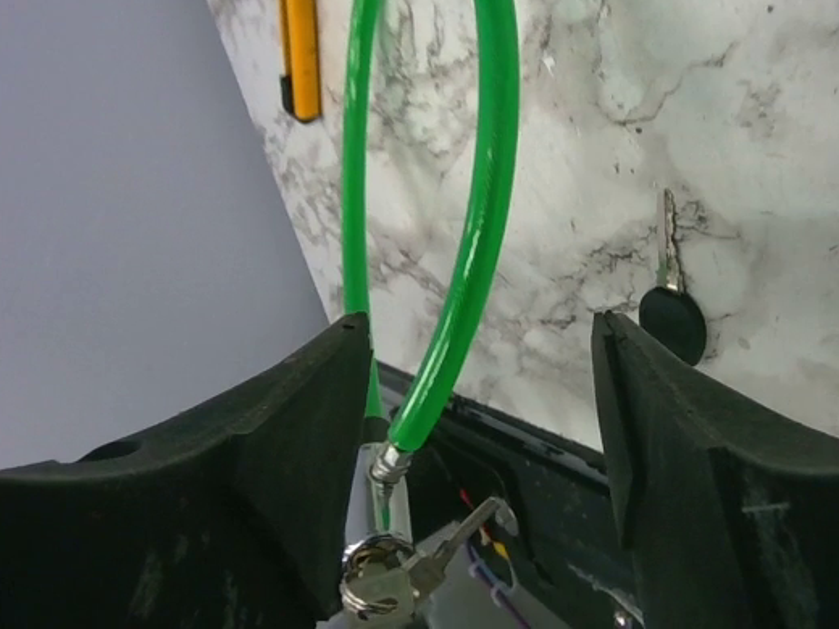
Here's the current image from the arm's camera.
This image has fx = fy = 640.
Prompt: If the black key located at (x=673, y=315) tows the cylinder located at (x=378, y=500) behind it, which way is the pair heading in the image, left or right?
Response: right

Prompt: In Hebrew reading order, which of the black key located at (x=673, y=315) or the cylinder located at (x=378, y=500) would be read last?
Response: the cylinder

